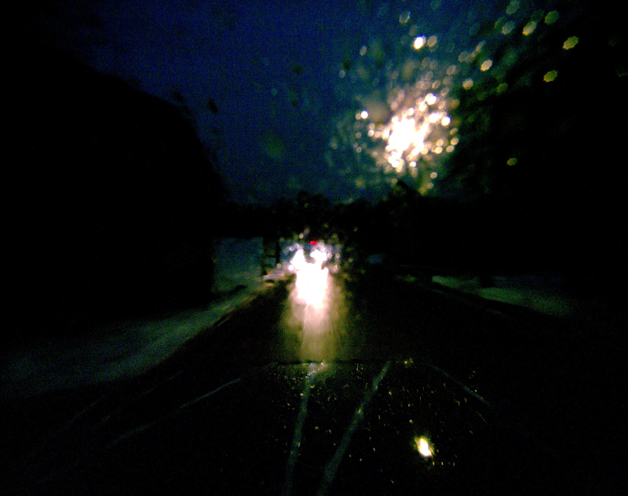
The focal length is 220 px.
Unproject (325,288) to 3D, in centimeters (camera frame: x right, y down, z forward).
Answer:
(39, 149, 863)

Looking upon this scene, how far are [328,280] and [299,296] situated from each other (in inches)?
124

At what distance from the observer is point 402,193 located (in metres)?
26.0

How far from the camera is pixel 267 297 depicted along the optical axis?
7834mm

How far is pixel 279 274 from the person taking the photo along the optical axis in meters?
13.8

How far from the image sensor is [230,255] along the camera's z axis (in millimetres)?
21271

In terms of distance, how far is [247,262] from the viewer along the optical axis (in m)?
18.7

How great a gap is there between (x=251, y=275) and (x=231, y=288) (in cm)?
348

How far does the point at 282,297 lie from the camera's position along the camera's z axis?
7.71 metres

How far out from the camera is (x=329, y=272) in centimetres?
1394

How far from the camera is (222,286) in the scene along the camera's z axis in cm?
991

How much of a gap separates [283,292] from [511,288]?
924cm

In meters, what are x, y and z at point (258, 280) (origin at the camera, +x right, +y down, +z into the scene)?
(-2.85, 1.51, 11.03)

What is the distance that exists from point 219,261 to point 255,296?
11.3 m

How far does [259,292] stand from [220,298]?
139cm

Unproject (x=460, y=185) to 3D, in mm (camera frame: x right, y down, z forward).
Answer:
(4928, -2194, 7473)

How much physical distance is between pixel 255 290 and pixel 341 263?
13343 mm

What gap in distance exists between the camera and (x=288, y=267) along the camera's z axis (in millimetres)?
17775
